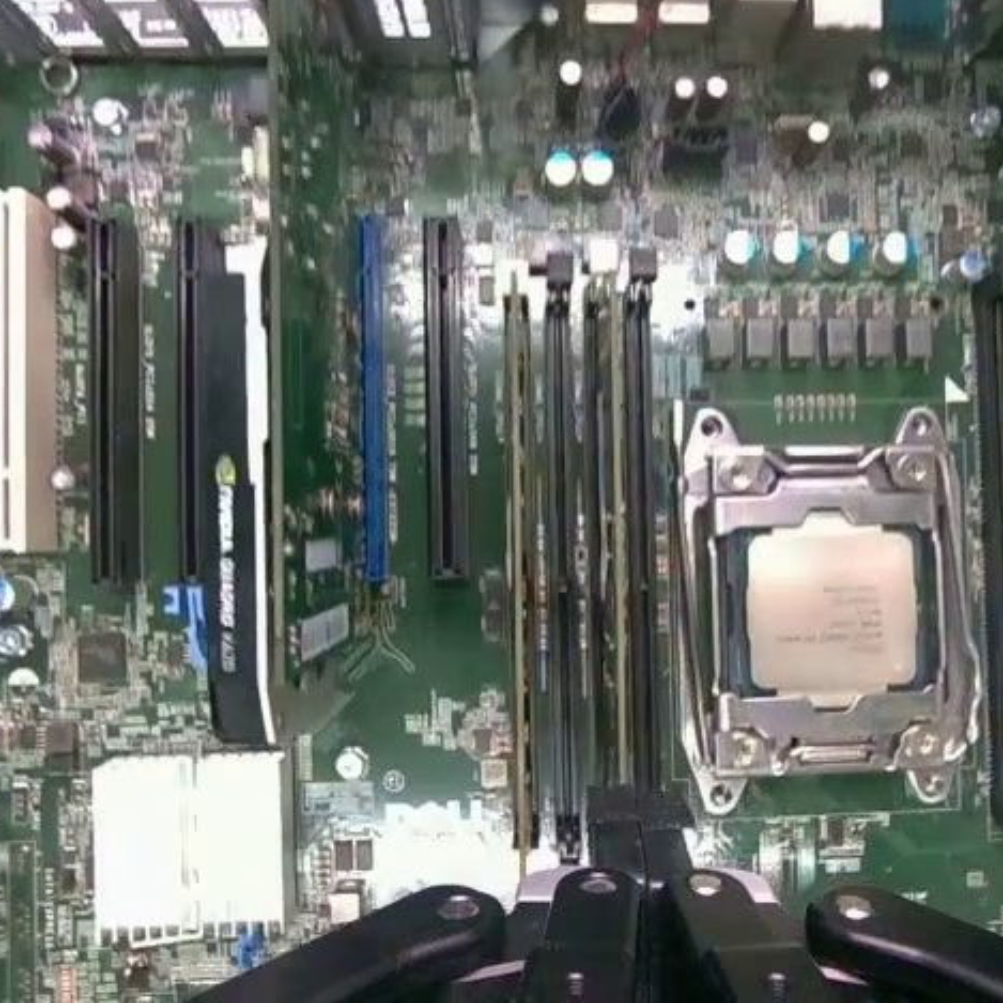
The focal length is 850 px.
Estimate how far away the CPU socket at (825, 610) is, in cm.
21.7
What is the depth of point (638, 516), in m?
0.217
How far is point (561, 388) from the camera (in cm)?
21.7
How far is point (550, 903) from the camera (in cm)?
10.8
